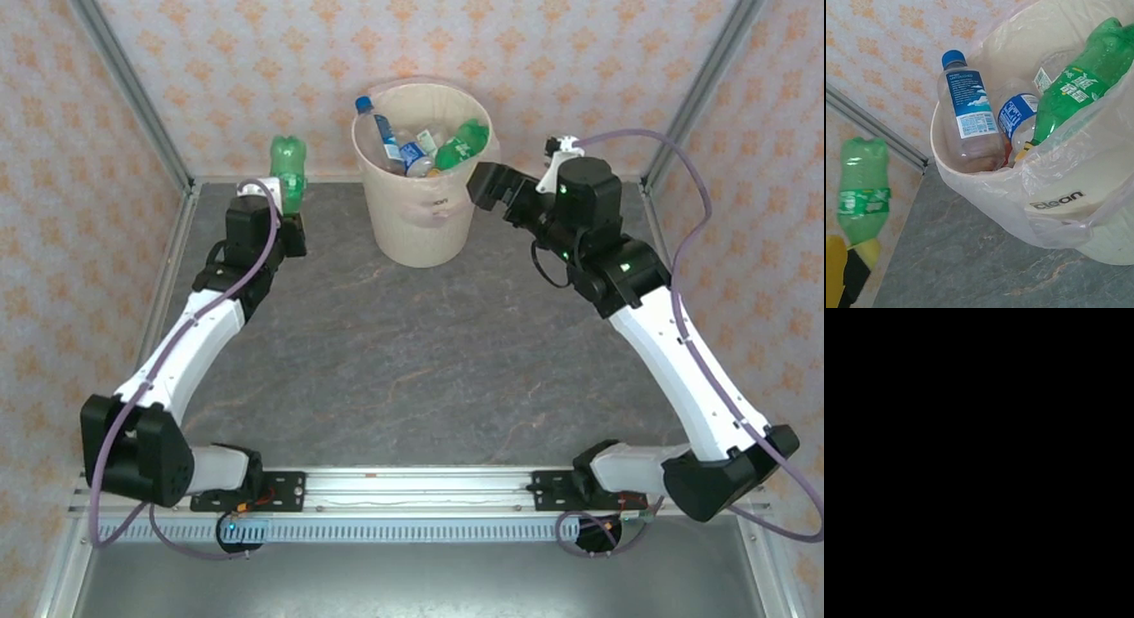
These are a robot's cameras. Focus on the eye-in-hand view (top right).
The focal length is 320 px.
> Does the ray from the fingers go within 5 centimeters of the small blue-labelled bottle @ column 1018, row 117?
no
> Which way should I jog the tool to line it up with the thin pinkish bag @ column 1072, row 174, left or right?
Right, no doubt.
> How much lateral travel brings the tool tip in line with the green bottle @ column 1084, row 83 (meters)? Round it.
Close to 0.06 meters right.
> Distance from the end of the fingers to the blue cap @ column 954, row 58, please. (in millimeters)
Something like 348 millimeters.
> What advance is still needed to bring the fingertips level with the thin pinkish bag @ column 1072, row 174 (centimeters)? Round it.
13 centimeters along the approach axis.
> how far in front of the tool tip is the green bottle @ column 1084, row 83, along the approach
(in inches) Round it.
About 7 inches, forward only.
